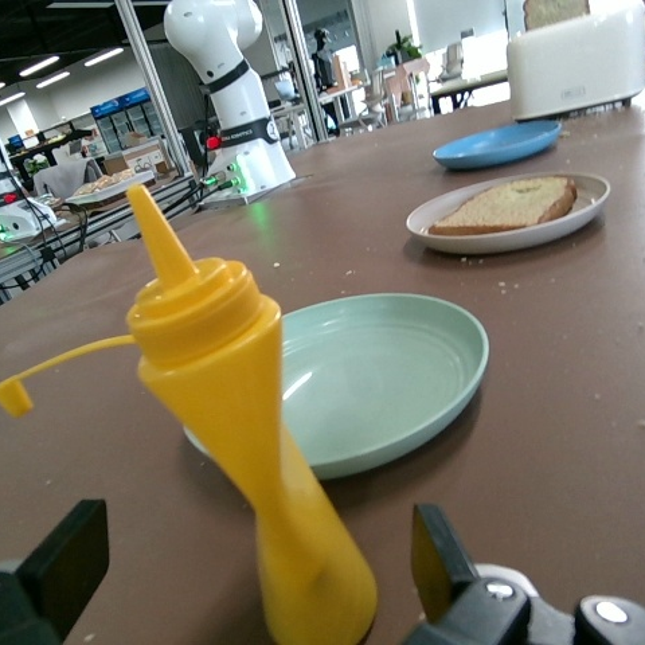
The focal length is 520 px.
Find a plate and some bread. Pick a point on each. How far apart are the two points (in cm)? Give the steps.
Plate: at (383, 368), depth ≈ 35.1 cm
Bread: at (524, 202), depth ≈ 52.9 cm
Difference across the image ≈ 23.3 cm
Depth difference = 52.9 - 35.1 = 17.8 cm
Distance = √(difference across the image² + depth difference²) = √(23.3² + 17.8²) = 29.3 cm
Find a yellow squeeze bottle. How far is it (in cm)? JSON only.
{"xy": [204, 328], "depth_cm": 13.3}
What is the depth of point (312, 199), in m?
0.949
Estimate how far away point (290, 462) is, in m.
0.161
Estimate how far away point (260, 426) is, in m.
0.146
